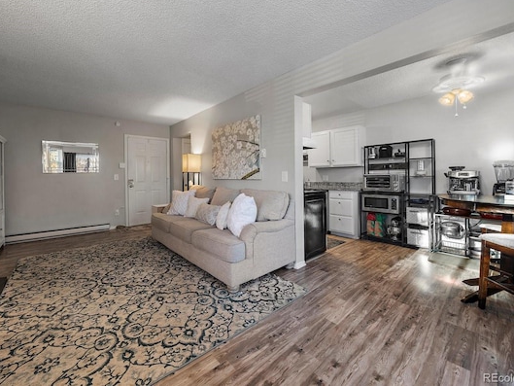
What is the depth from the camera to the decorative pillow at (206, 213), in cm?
312.7
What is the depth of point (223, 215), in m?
2.844
